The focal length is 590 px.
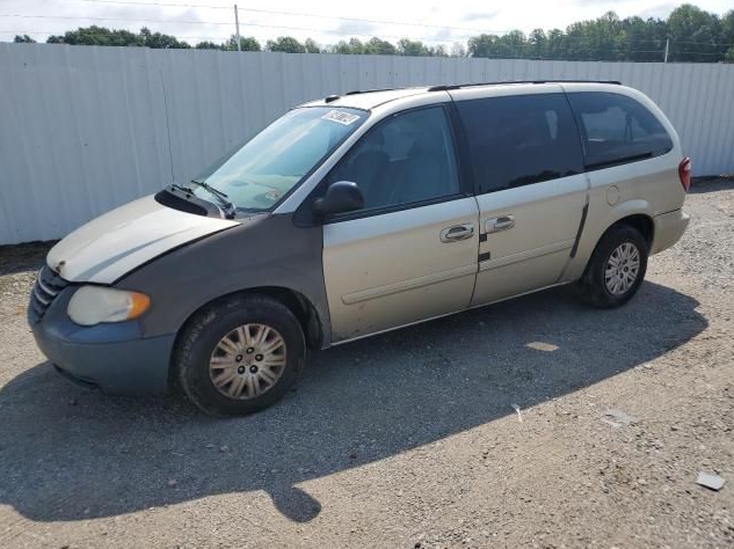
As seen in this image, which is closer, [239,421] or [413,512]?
[413,512]

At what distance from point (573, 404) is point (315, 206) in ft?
6.73

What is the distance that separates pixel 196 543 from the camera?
104 inches

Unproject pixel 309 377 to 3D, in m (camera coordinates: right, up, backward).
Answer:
(-0.41, -0.73, -4.17)

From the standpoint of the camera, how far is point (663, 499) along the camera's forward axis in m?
2.84

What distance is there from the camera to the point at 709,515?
8.94 ft

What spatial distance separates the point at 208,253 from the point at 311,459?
1305 millimetres

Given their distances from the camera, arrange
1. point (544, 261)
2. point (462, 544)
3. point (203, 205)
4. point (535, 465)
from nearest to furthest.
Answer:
point (462, 544) < point (535, 465) < point (203, 205) < point (544, 261)

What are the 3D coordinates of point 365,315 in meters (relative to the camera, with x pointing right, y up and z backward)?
(-0.01, -0.28, -3.96)

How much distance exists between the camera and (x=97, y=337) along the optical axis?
10.6 feet

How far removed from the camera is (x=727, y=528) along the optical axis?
2.65m

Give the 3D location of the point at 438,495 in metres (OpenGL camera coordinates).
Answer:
(0.36, -1.10, -2.93)

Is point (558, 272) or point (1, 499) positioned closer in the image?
point (1, 499)

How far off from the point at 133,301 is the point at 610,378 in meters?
3.13

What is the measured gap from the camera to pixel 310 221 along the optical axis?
363cm

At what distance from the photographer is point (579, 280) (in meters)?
5.16

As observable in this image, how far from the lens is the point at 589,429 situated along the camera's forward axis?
3448 millimetres

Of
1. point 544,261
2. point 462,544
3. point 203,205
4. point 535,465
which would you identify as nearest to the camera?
point 462,544

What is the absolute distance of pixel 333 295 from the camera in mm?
3777

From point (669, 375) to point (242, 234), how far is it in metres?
3.04

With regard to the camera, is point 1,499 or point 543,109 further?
point 543,109

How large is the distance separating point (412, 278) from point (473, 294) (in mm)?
636

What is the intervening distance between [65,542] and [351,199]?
2.28m
